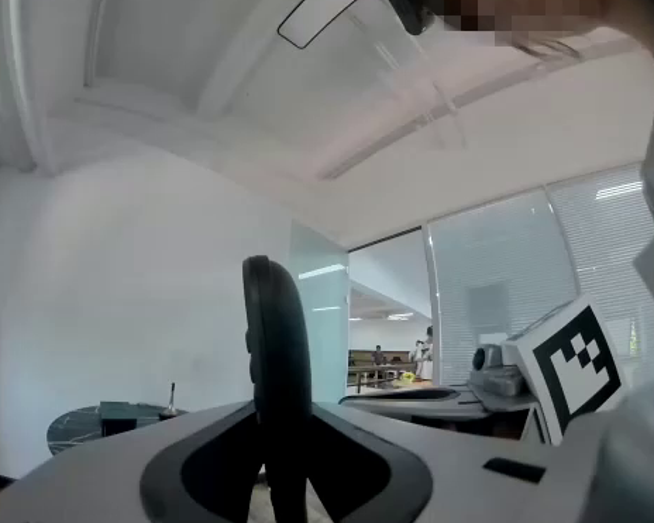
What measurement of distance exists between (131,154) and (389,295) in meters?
3.682

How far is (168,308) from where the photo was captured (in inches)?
42.09

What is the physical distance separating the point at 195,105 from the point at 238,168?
0.853m

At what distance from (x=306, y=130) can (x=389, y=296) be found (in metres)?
2.687

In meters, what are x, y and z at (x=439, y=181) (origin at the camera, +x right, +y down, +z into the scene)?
(1.301, -0.937, 2.391)

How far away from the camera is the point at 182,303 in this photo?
114.3 cm

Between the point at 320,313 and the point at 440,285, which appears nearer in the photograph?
the point at 440,285

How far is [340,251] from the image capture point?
2404 mm

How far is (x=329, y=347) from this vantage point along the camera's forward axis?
6.284 feet

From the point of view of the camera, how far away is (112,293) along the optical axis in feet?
2.736

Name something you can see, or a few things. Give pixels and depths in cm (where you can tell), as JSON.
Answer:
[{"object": "container", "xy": [119, 419], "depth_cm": 44.4}, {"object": "black remote control", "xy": [278, 413]}]

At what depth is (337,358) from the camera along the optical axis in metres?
1.954

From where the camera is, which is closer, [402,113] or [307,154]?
[402,113]

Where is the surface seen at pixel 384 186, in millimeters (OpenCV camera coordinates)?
(724, -935, 2685)

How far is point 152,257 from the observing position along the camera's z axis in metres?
1.077

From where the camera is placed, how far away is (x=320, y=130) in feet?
7.666

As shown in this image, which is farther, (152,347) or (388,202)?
(388,202)

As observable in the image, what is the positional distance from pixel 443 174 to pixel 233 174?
226.8 cm
